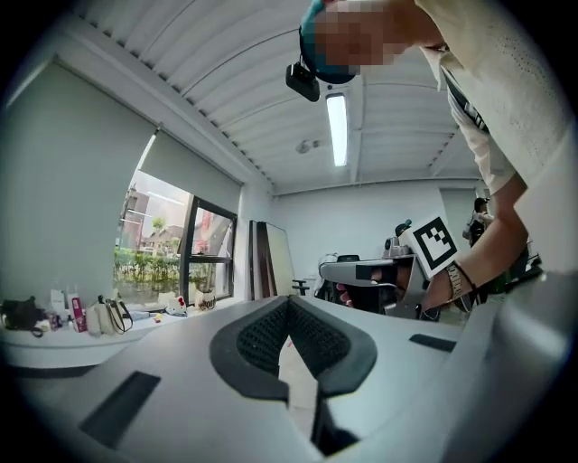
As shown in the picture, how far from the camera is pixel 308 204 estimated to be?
3.467 m

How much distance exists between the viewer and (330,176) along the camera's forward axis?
3.109 metres

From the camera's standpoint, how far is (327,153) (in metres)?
2.399

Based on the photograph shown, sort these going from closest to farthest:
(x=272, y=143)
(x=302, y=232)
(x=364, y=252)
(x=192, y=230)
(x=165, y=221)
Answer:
(x=165, y=221)
(x=192, y=230)
(x=272, y=143)
(x=364, y=252)
(x=302, y=232)

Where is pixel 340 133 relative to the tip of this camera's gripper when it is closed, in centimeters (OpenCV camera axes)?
(72.6, -148.8, 157.2)

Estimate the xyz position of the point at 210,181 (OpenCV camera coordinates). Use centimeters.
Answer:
(-135.8, -85.9, 207.9)

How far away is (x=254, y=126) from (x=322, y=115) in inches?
42.75

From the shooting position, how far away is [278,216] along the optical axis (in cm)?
367.4

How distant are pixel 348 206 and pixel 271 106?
258.1cm

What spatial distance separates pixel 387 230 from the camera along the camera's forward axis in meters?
2.720

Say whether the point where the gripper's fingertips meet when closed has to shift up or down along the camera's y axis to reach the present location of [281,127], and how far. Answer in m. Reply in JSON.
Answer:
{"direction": "up", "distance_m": 1.741}

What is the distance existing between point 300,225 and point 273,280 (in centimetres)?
157.5

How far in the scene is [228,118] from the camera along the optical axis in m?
1.633

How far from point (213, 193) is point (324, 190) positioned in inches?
101.86

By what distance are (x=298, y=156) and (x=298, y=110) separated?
98.5 centimetres

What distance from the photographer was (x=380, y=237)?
2.741 m

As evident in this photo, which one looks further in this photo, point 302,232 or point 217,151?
point 302,232

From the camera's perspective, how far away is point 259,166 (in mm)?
2857

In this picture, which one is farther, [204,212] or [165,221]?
[204,212]

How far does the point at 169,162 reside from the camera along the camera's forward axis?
1.367 m

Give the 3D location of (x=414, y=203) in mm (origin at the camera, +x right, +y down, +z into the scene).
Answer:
(3012, -684, 2599)

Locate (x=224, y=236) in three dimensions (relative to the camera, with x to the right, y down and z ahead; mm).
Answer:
(-1259, 102, 2472)

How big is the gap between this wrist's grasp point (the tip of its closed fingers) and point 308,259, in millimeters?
3144

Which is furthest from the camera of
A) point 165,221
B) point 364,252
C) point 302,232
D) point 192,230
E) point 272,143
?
point 302,232

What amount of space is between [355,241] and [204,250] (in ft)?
9.930

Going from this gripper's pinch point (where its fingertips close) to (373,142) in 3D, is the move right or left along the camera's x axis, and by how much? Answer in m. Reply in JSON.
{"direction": "right", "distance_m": 1.562}
